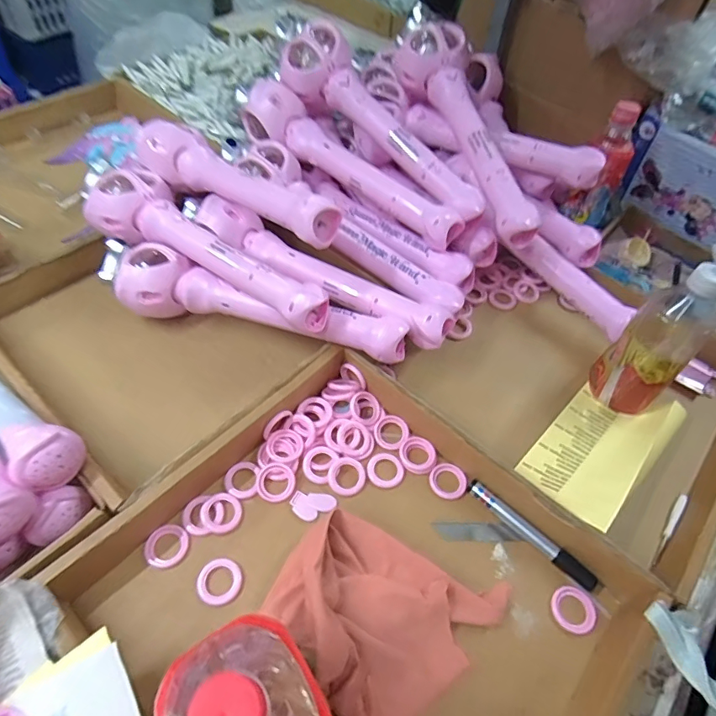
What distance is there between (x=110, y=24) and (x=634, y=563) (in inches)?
70.48

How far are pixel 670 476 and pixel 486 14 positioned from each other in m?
0.699

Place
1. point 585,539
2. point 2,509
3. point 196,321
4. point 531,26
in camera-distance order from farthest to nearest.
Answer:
point 531,26 > point 196,321 > point 585,539 > point 2,509

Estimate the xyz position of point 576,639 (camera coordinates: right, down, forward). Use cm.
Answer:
(18.6, 24.0, 40.5)

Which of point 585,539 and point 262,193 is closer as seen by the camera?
point 585,539

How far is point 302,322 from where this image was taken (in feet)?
1.557

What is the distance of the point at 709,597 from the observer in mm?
441

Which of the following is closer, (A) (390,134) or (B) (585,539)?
(B) (585,539)

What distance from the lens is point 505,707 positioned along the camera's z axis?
371 millimetres

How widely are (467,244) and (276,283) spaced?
0.826 ft

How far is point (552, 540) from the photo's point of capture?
44.4 centimetres

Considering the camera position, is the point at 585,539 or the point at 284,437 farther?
the point at 284,437

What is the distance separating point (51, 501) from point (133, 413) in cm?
13.1

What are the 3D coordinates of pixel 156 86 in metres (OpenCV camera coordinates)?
(-0.353, -0.476, 0.836)

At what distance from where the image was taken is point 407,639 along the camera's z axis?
37.5 cm

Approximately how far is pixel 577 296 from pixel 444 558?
1.169 feet

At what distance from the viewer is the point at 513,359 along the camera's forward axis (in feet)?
1.990

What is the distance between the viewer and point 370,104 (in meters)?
0.605

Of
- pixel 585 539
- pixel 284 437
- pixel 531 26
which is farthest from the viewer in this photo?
pixel 531 26

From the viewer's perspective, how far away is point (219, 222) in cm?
56.6

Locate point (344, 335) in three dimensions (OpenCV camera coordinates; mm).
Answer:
(-15, -24, 504)

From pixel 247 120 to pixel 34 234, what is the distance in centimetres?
33.4

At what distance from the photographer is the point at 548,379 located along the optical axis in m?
0.593
